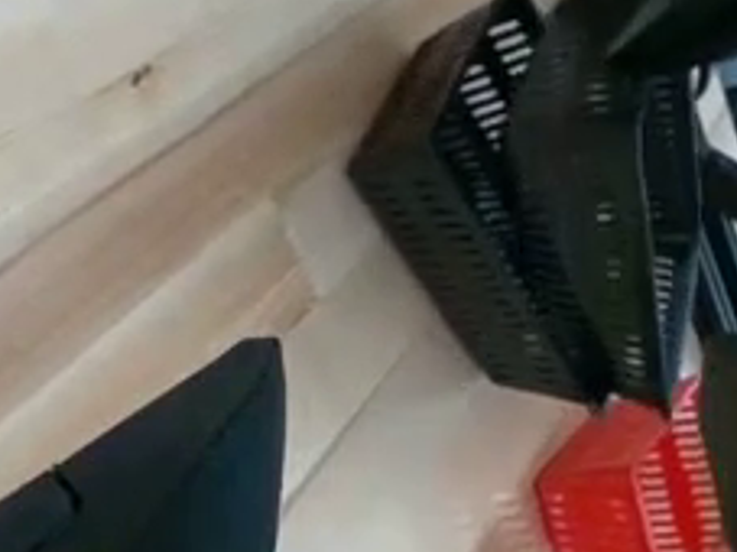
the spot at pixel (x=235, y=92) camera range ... 14.6 inches
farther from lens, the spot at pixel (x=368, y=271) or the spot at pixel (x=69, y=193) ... the spot at pixel (x=368, y=271)
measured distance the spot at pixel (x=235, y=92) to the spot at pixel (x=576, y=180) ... 5.1 inches
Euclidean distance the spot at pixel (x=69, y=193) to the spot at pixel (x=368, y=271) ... 5.6 inches
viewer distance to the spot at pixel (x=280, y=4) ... 15.5 inches
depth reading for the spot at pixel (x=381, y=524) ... 16.0 inches
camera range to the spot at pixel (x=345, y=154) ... 16.4 inches
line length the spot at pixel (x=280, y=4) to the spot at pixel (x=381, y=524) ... 7.9 inches
